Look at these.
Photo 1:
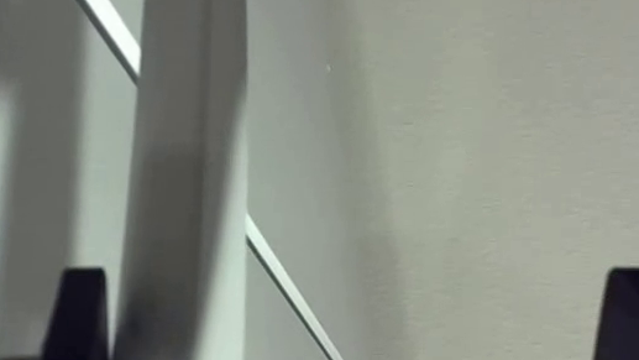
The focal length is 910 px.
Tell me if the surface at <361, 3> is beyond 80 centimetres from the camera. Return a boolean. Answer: True
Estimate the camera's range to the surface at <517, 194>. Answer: Roughly 101 centimetres.
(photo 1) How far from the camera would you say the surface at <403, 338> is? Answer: Roughly 96 centimetres.
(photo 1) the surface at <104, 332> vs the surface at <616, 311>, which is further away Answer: The surface at <616, 311>.
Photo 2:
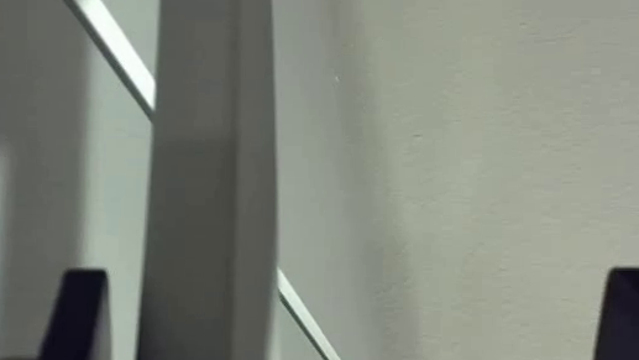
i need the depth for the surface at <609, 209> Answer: Roughly 97 centimetres.
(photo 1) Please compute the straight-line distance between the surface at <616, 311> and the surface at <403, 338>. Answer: Roughly 81 centimetres.
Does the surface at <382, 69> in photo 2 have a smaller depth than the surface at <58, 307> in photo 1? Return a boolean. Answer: False
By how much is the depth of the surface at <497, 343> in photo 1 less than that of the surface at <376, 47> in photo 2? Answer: 19 centimetres.
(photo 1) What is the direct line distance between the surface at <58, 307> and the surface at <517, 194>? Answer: Roughly 91 centimetres.
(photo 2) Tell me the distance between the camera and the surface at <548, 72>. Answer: Roughly 107 centimetres.
